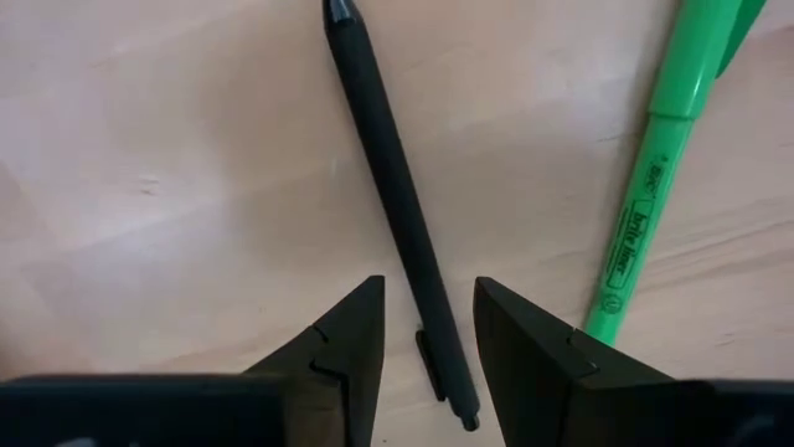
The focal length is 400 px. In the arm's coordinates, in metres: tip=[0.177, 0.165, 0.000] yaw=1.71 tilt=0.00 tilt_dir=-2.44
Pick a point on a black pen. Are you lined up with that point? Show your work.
Black pen: pixel (397, 204)
Where the gripper would land: (433, 275)
Offset right in the picture: about -0.010 m
Offset up in the picture: about 0.024 m
Picture right, in the arm's axes = (cos(yaw), sin(yaw)) = (cos(1.71), sin(1.71)) = (-0.139, 0.990)
Picture up, in the arm's axes = (-sin(yaw), cos(yaw)) = (-0.990, -0.139)
Move = offset right * picture right + offset up * picture up = -0.010 * (-0.139, 0.990) + 0.024 * (-0.990, -0.139) = (-0.022, -0.013) m
Goal = tip + move = (0.177, 0.165) + (-0.022, -0.013) = (0.155, 0.152) m
Length of the move = sqrt((-0.022)^2 + (-0.013)^2) = 0.026 m
Lined up (within 0.02 m)? 0.026 >= 0.02, so no
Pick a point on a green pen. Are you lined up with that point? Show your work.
Green pen: pixel (656, 186)
Where the gripper would land: (433, 275)
Offset right in the picture: about 0.058 m
Offset up in the picture: about 0.029 m
Picture right, in the arm's axes = (cos(yaw), sin(yaw)) = (cos(1.71), sin(1.71)) = (-0.139, 0.990)
Picture up, in the arm's axes = (-sin(yaw), cos(yaw)) = (-0.990, -0.139)
Move = offset right * picture right + offset up * picture up = 0.058 * (-0.139, 0.990) + 0.029 * (-0.990, -0.139) = (-0.037, 0.053) m
Goal = tip + move = (0.177, 0.165) + (-0.037, 0.053) = (0.140, 0.218) m
Length of the move = sqrt((-0.037)^2 + 0.053^2) = 0.065 m
Lined up (within 0.02 m)? 0.065 >= 0.02, so no
